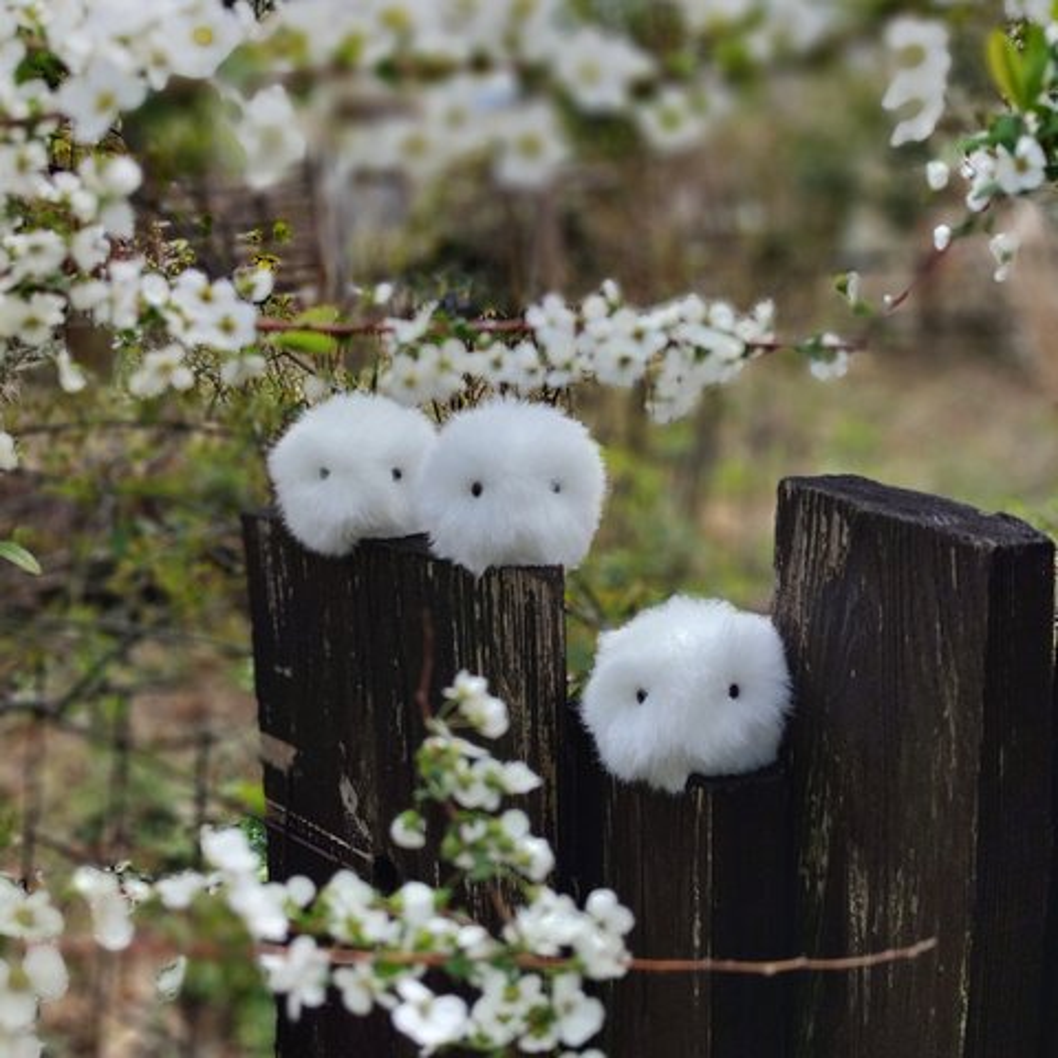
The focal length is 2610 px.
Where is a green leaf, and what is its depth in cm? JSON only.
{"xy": [1006, 69], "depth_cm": 60.8}
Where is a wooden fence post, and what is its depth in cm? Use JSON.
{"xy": [375, 713], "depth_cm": 72.5}
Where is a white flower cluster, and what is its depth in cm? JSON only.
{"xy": [583, 351], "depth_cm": 68.5}
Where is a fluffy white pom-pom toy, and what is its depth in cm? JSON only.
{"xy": [688, 693], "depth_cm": 64.4}
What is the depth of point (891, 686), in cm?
63.7
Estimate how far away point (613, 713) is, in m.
0.658
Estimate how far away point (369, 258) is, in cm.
97.3
